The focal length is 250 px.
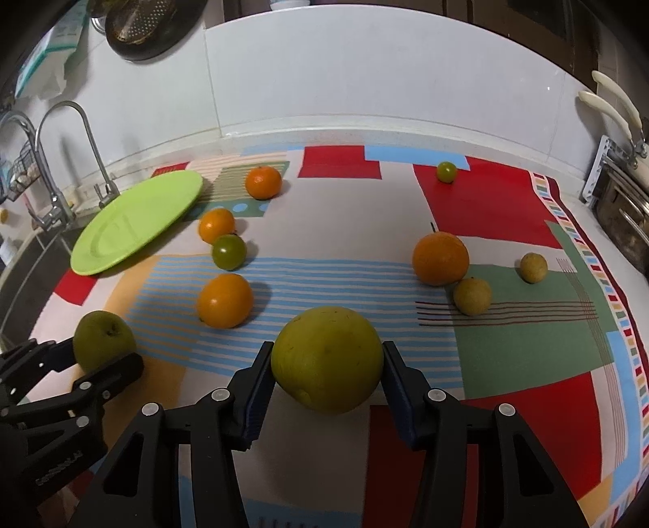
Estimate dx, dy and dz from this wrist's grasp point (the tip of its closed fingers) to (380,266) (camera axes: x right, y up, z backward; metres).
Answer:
(0.038, 0.047, -0.057)

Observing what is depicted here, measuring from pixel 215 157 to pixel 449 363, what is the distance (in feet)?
1.39

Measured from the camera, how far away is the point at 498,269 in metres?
0.18

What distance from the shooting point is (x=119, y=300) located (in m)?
0.17

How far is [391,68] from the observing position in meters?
0.25

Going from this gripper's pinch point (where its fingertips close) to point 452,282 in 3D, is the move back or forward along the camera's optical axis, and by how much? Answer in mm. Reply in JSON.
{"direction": "forward", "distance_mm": 27}

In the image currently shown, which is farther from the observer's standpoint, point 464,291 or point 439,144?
point 439,144

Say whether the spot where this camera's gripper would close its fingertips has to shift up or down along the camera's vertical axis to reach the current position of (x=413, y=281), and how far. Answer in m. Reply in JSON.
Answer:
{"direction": "up", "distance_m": 0.035}

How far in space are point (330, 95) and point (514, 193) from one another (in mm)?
296

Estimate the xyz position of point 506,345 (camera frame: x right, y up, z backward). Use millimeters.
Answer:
(120, -45, -133)

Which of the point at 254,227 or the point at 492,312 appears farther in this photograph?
the point at 254,227

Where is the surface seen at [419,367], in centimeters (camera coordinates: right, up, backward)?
(5.3, -5.1, -13.1)

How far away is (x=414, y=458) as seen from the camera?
0.10 metres

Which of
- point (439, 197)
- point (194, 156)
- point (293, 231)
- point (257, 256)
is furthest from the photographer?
point (194, 156)

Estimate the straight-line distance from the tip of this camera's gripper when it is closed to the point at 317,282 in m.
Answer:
0.06

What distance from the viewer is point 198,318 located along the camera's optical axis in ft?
0.52

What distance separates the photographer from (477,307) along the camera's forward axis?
13.9cm

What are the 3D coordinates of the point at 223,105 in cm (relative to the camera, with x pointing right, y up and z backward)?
(-16.6, 27.6, -30.0)

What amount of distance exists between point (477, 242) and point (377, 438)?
0.19m

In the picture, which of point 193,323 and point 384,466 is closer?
point 384,466

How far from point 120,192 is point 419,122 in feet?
1.90

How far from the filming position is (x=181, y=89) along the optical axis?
268 mm

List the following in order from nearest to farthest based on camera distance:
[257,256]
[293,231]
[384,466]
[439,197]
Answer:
[384,466], [257,256], [293,231], [439,197]

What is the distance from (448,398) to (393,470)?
0.06 metres

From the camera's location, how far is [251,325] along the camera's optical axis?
156 mm

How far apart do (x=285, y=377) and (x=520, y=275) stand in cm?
20.9

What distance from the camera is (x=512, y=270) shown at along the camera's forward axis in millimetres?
178
